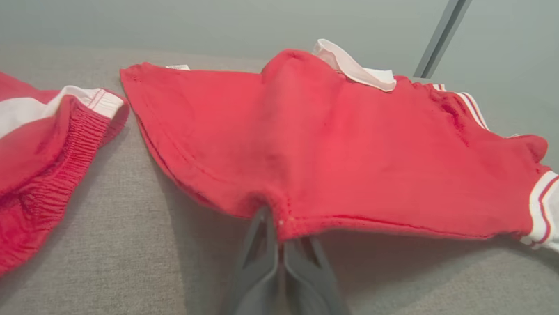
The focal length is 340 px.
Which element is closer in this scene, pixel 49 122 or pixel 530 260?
pixel 49 122

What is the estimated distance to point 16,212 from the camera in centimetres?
18.2

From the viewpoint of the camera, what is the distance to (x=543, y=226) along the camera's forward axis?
10.41 inches

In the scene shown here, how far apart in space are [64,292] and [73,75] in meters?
0.23

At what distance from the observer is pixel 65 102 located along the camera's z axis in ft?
0.70

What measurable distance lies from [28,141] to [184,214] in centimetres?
9.5

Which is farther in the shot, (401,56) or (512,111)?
(401,56)

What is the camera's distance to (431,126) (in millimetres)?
367

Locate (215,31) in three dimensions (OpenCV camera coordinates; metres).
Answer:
(-0.132, -0.258, 0.714)

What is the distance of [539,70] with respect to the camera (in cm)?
102.4

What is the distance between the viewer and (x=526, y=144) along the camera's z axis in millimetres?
353

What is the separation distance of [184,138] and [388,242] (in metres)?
0.17

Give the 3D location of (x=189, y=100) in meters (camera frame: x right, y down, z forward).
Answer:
(-0.082, -0.050, 0.312)

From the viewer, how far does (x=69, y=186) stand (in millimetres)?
193

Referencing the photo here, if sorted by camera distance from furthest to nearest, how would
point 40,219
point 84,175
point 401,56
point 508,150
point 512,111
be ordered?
point 401,56
point 512,111
point 508,150
point 84,175
point 40,219

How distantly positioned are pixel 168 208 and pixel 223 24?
0.57 metres

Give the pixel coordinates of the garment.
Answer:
[342,148]

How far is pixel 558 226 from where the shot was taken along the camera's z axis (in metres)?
0.27
